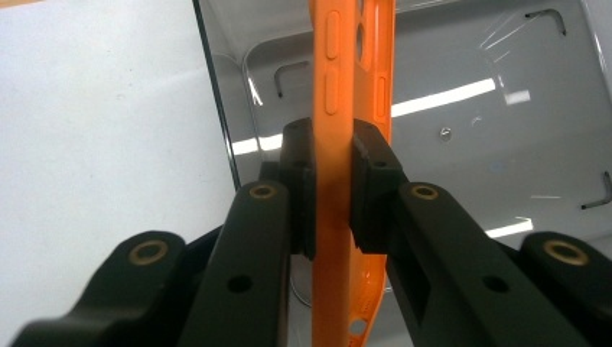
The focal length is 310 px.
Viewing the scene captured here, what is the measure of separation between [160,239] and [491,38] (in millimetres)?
222

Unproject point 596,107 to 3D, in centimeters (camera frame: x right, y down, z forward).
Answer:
(18.4, -4.2, 19.7)

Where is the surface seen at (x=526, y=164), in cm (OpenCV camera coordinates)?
(13.6, -0.6, 19.2)

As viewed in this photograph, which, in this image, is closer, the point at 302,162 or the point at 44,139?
the point at 302,162

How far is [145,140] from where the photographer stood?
0.611 feet

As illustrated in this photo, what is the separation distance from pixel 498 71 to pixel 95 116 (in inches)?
9.81

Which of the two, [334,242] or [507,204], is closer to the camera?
[334,242]

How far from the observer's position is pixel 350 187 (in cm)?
9.6

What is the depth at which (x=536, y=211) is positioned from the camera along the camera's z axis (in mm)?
189

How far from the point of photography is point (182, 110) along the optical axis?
0.618 feet

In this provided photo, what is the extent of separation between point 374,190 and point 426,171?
0.390 feet

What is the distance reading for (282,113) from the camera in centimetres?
18.9

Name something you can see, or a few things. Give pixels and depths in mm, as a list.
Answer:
- orange plastic phone case (352, 80): 94 mm

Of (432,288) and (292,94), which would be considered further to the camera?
(292,94)

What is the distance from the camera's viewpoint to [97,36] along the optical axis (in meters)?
0.189

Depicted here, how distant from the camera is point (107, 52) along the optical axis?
189mm

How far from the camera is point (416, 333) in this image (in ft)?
0.229

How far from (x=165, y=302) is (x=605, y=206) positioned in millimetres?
249
